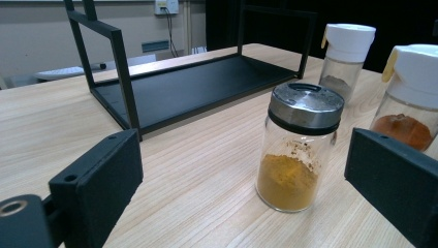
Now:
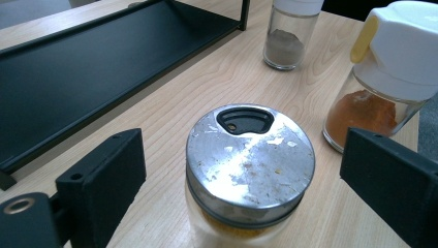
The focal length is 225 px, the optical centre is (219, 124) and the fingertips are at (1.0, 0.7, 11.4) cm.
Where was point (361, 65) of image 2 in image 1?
[390, 84]
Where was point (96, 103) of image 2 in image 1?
[193, 106]
